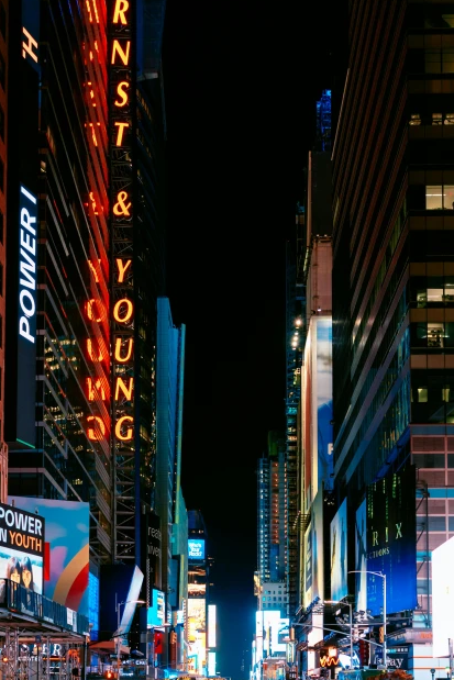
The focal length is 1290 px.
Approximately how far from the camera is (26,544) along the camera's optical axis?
7056cm

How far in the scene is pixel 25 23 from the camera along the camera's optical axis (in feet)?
253

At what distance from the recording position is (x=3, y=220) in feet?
240

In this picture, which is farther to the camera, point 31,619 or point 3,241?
point 3,241

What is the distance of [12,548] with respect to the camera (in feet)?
223

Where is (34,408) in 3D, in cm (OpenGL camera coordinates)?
(-1131, -401, -7555)

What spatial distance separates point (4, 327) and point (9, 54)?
16178 mm

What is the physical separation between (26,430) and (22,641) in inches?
498

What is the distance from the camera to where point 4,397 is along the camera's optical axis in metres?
72.7

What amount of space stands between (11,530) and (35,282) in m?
15.9

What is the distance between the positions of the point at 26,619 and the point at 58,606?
10.3m

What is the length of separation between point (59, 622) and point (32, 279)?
22757 mm

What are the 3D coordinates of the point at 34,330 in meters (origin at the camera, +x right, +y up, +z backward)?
(-11.41, 0.59, -76.31)

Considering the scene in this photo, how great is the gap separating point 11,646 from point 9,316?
1903 cm

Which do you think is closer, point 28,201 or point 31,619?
point 31,619

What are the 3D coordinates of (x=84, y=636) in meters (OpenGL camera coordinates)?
(-8.27, -17.18, -74.24)

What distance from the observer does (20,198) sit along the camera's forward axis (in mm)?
73995

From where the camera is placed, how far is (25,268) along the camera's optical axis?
74869 mm

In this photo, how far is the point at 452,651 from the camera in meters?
77.1

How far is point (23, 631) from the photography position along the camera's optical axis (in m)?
65.0
